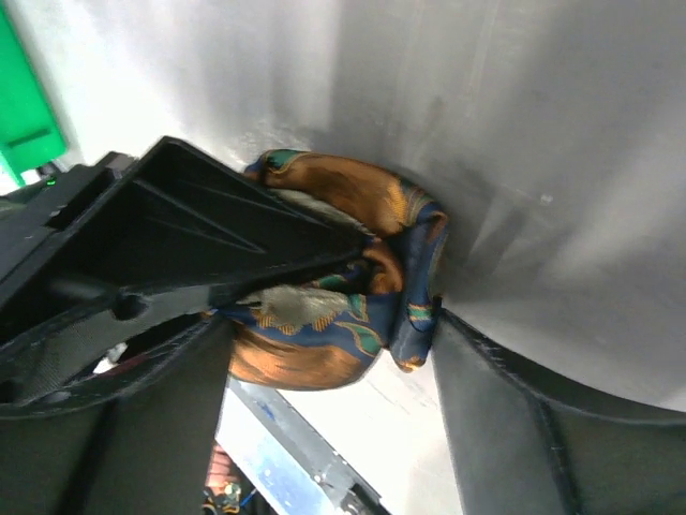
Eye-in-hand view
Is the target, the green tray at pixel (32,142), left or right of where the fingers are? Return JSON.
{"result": "left"}
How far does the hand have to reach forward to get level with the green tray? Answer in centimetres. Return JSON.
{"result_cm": 27.5}
